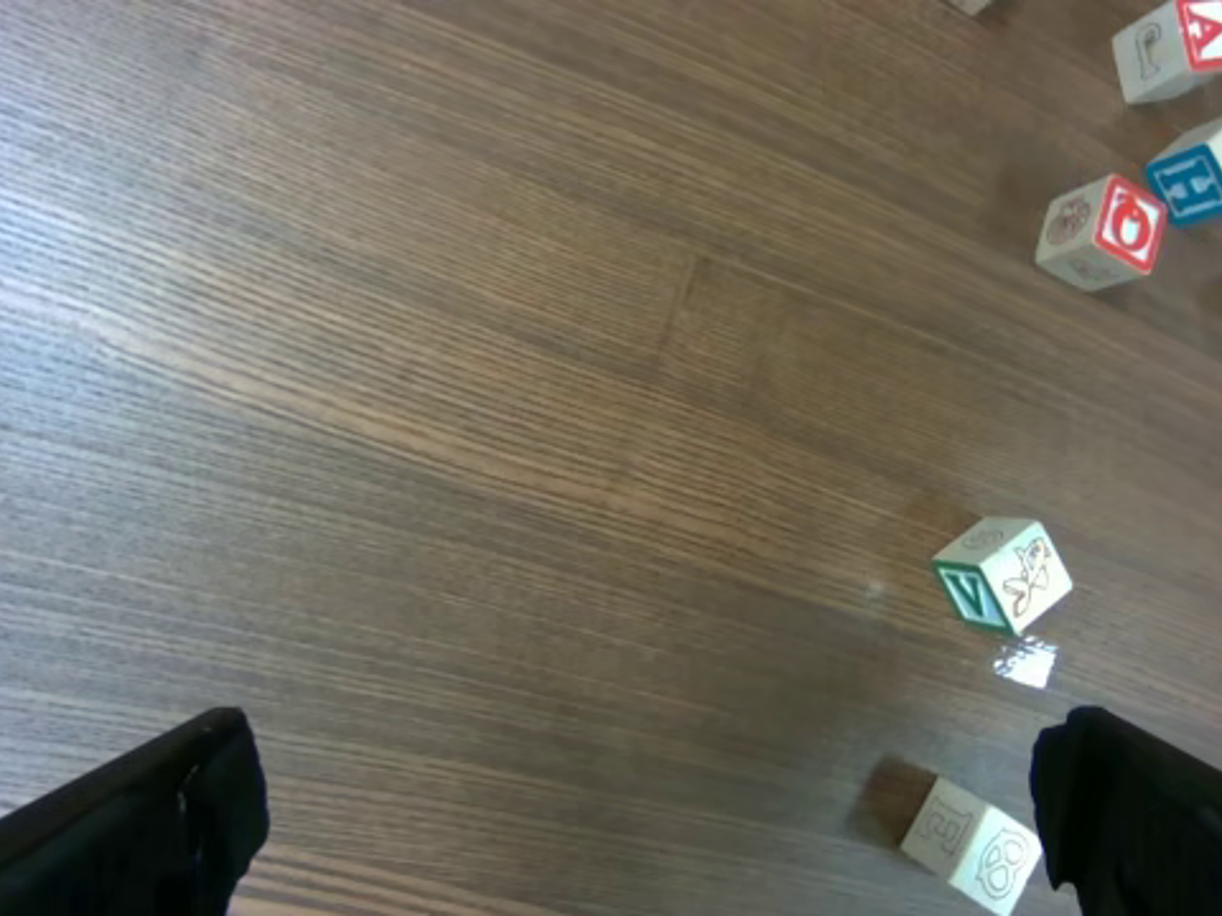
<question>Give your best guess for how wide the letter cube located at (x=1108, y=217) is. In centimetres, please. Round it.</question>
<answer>4 centimetres</answer>
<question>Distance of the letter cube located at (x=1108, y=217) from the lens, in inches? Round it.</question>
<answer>12 inches</answer>
